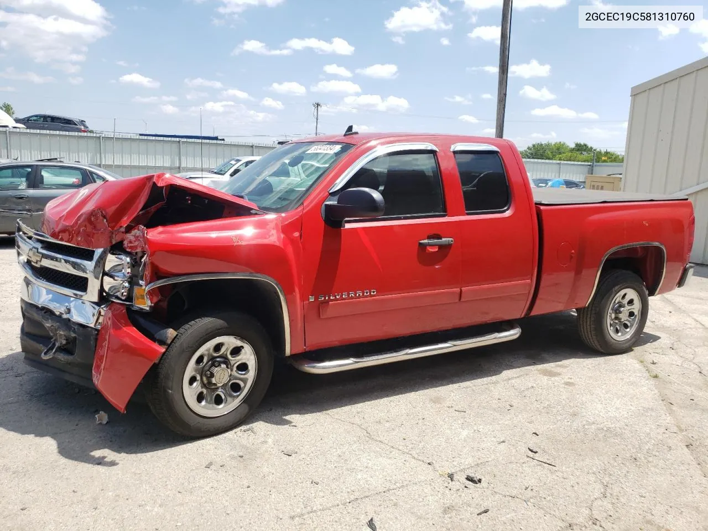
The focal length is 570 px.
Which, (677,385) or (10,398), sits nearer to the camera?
(10,398)

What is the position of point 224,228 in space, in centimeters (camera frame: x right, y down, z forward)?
(-78, -23, 346)

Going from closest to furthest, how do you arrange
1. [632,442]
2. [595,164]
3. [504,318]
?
[632,442]
[504,318]
[595,164]

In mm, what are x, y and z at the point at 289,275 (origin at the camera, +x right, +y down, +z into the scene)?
(-406, 65, 3613)

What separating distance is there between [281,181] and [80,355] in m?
1.79

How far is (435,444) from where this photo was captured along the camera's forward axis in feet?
11.8

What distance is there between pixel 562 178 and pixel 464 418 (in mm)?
36476

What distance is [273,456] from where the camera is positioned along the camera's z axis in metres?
3.38

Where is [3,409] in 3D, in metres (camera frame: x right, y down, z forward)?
(-2.34, 0.96, 3.83)

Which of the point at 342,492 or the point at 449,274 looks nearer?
the point at 342,492

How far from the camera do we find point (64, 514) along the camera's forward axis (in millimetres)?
2770

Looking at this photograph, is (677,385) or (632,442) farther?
(677,385)

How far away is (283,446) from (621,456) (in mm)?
2088

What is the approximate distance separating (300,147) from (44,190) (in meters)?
8.06

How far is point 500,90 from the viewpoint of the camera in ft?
46.1

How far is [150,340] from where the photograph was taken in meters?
3.25

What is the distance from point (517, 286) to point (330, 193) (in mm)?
1819

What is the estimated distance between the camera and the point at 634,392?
15.0 ft

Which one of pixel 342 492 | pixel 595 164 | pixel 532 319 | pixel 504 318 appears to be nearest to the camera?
pixel 342 492

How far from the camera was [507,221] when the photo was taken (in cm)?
453

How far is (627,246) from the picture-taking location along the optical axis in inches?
206

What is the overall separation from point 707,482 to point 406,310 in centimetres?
208

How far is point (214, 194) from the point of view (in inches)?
139
